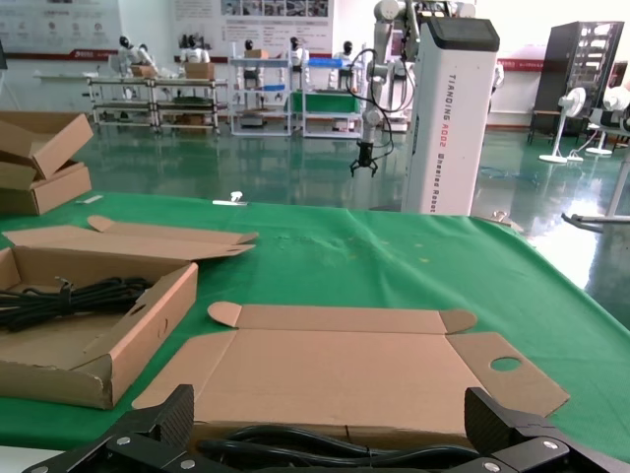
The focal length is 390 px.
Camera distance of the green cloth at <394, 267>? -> It's roughly 553 millimetres from the lens.
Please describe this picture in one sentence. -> Open cardboard boxes holding black cables sit on a green-covered table in a robotics workspace, with a white robot and shelves behind.
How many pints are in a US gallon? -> Eight pints.
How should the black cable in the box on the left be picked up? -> Grip the bundled part of the cable and lift it straight up so it clears the box's sides.
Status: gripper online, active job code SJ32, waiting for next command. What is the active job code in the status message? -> The active job code is SJ32.
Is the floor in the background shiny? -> Yes, it's shiny.
